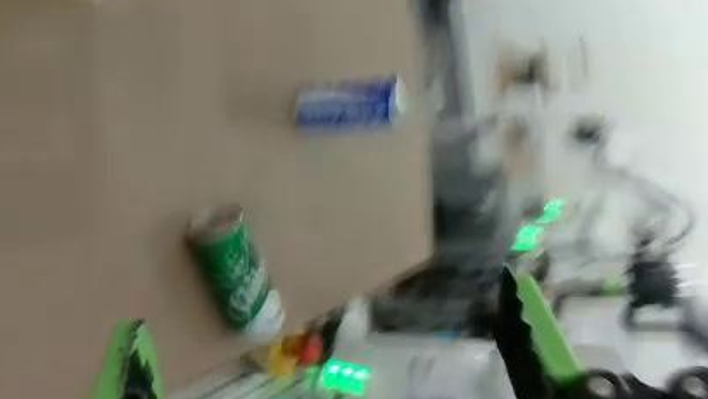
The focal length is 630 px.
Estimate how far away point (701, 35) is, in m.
3.141
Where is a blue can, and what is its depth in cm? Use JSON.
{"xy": [347, 106], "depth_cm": 72.1}
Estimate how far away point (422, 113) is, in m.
1.142
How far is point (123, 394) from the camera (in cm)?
11.1
